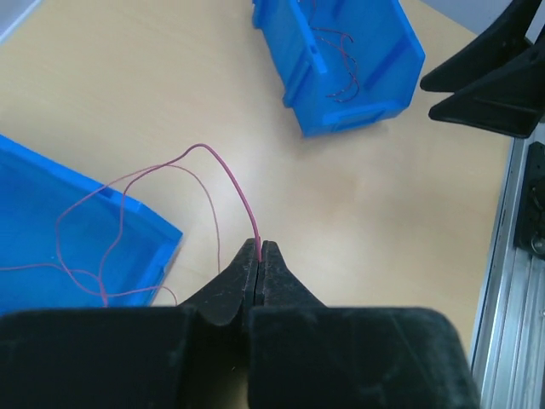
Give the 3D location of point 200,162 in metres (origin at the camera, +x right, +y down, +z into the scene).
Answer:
(-0.093, -0.059, 0.417)

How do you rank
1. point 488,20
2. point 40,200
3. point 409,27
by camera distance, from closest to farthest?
point 40,200 < point 409,27 < point 488,20

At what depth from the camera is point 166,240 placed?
329 mm

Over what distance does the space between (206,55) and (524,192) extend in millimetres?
532

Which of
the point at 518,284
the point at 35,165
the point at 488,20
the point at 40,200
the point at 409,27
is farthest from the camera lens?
the point at 488,20

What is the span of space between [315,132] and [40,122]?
327 millimetres

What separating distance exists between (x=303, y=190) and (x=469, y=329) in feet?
0.97

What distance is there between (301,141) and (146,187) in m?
0.21

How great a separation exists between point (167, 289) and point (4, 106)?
0.915 ft

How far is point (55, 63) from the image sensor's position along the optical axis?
0.40m

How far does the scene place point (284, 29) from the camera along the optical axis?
1.362 feet

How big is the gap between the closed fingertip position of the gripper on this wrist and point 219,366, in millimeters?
96

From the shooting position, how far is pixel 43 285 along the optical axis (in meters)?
0.34

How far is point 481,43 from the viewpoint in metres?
0.30

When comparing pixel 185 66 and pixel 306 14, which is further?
pixel 306 14

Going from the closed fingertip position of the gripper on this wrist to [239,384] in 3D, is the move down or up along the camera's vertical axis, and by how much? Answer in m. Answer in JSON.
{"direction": "down", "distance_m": 0.019}

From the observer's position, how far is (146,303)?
1.063 ft

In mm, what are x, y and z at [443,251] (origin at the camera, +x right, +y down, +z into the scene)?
(240, 60, 472)

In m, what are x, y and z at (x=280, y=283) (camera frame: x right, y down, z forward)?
(0.002, 0.020, 0.092)

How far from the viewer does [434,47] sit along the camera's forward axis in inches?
22.63

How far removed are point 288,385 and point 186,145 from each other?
416 millimetres

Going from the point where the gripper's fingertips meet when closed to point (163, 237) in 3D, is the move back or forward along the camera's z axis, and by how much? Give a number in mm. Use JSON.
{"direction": "forward", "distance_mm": 176}

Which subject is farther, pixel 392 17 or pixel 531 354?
pixel 531 354

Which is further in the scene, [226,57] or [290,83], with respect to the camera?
[226,57]

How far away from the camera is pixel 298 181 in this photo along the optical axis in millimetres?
444

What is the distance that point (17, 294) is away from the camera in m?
0.33

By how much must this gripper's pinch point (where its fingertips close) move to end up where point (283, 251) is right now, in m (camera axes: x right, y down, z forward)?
(0.016, 0.036, 0.265)
